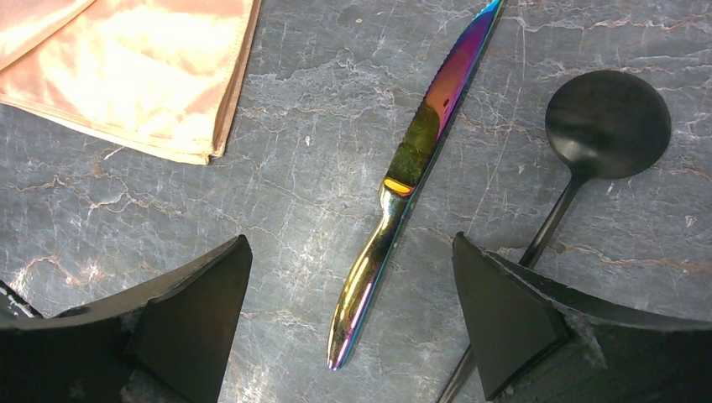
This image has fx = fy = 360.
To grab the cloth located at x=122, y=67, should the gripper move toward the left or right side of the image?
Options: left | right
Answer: left
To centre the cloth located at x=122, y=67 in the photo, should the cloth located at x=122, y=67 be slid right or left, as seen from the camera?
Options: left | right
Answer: right
